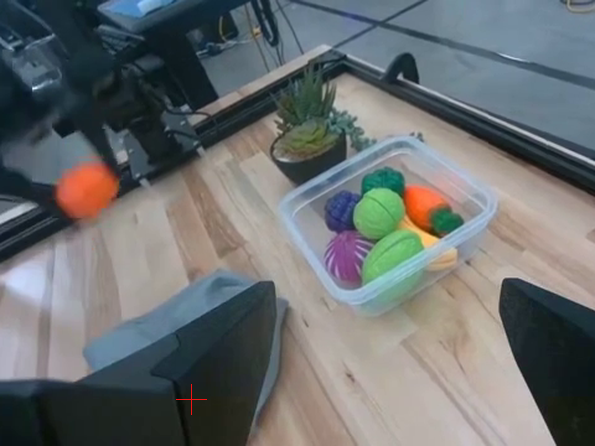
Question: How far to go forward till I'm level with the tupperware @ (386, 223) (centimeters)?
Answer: 25.1 cm or so.

